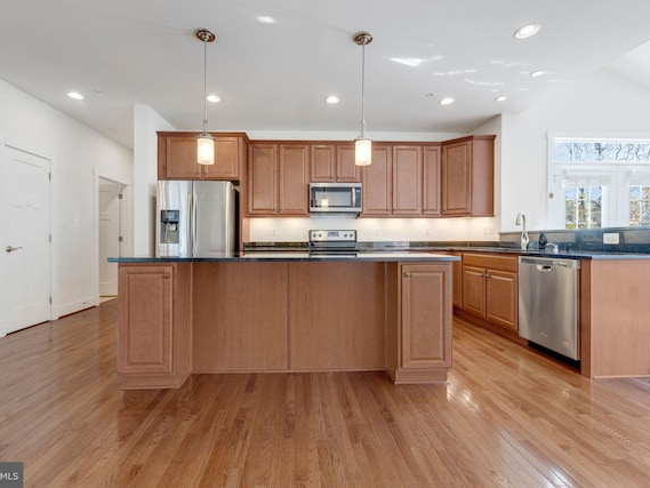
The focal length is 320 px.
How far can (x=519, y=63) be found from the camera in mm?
3082

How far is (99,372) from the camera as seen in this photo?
2.39m

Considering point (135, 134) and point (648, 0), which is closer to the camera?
point (648, 0)

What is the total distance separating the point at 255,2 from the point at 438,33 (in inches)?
55.8

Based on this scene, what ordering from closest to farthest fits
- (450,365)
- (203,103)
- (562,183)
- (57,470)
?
(57,470)
(450,365)
(203,103)
(562,183)

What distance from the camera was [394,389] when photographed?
220cm

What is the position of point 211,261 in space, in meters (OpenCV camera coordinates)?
(-0.71, 0.11, 1.98)

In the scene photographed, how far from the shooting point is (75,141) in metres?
4.32

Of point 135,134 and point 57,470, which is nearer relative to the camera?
point 57,470

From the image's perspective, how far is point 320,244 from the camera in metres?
4.68

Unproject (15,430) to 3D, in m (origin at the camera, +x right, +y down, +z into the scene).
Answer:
(-1.64, 0.99, 1.62)

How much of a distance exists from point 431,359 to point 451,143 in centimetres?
343

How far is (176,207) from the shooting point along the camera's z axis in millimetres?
3761

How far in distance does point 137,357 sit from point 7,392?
888 millimetres

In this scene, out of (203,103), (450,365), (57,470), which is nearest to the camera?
(57,470)

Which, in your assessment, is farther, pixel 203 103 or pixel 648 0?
pixel 203 103

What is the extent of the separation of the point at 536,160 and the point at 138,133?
514cm

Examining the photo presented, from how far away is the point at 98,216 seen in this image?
496 centimetres

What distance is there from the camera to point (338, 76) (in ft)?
10.5

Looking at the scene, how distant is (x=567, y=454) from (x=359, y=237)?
3.65 metres

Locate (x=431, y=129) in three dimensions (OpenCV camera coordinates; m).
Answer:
(1.59, -1.72, 4.90)

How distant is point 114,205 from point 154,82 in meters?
3.08

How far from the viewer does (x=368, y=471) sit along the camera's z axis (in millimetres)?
1403
